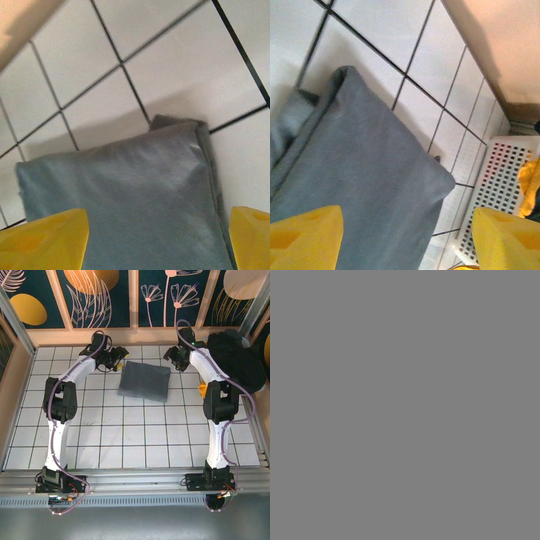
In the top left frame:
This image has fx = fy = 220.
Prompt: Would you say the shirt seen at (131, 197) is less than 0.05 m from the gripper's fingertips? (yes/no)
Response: No.

